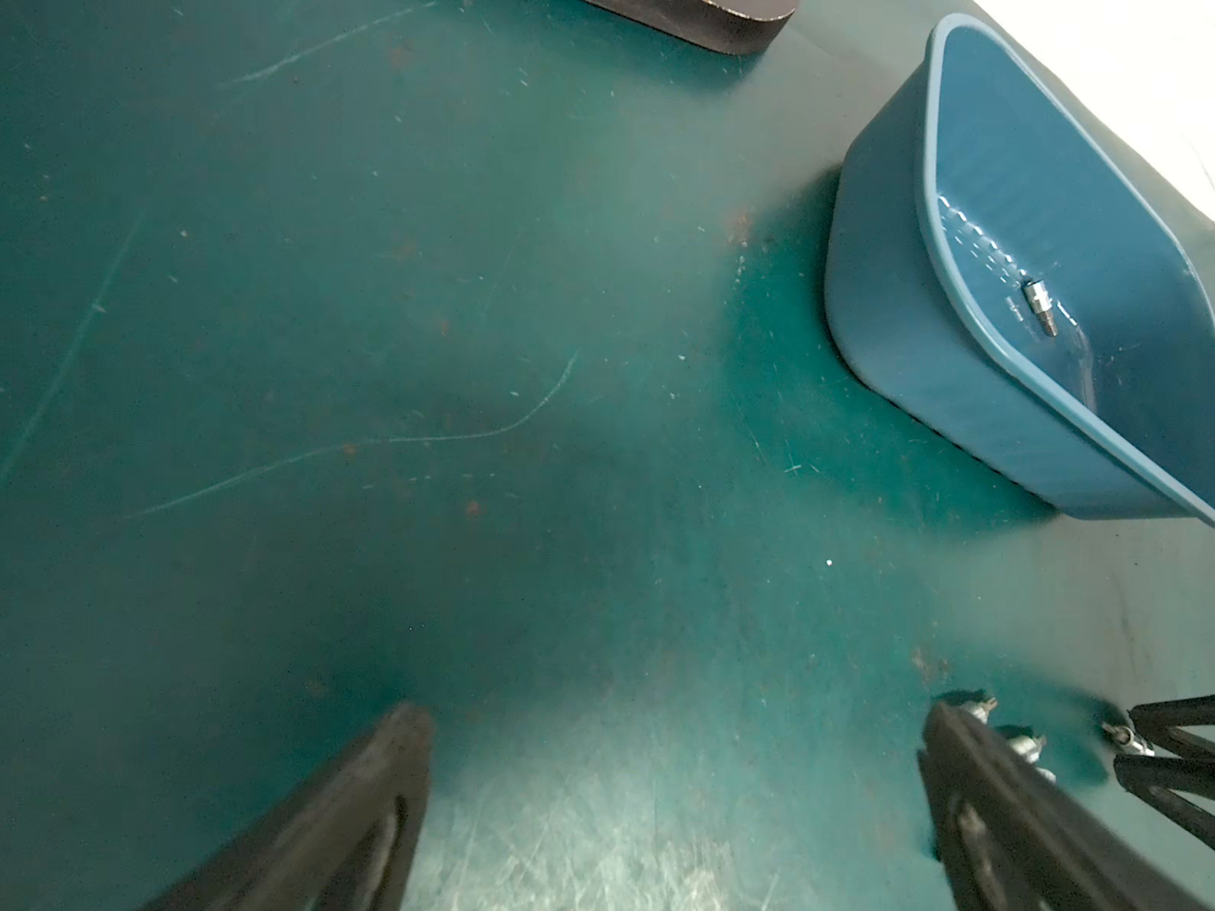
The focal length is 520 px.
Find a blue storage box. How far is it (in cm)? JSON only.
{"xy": [986, 199], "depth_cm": 28.2}
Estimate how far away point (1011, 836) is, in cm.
7.2
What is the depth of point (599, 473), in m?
0.158
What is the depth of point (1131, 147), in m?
0.525
